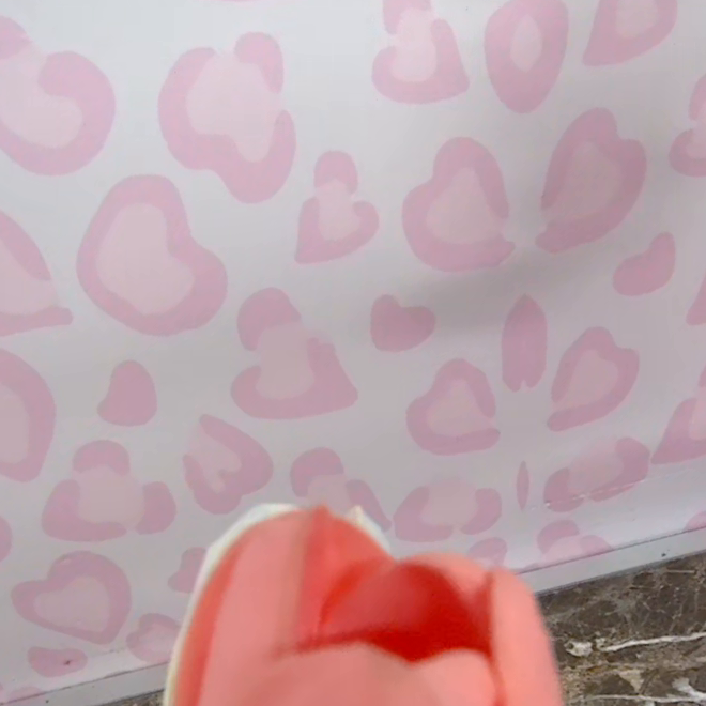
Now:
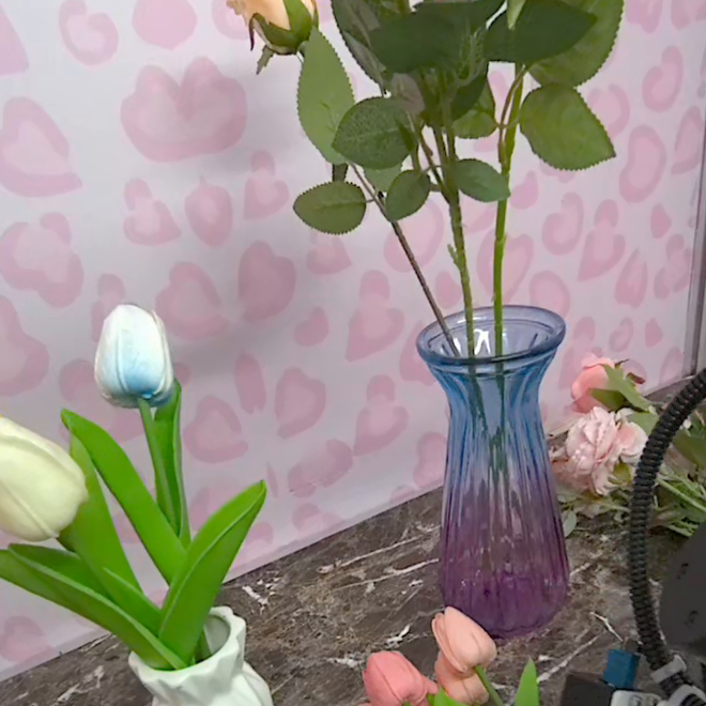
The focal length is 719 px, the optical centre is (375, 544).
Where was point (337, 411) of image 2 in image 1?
[647, 398]
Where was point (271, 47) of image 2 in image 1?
out of view
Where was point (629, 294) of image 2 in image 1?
out of view
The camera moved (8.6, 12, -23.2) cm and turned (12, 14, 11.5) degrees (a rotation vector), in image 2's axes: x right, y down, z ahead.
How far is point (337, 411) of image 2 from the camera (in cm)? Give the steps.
Match in image 1: (647, 398)
Lens distortion: small, but non-square pixels can throw off triangulation
Depth ≈ 73.5 cm
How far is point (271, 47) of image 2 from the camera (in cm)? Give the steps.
Match in image 1: out of view, so can't triangulate
Depth ≈ 46.9 cm
